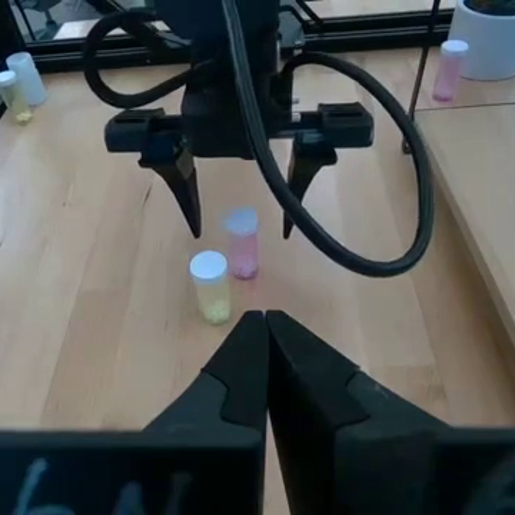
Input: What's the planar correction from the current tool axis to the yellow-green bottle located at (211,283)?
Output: 1.6 centimetres to the left / 8.1 centimetres down
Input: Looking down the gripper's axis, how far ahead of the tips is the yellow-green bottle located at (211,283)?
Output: 20.2 centimetres
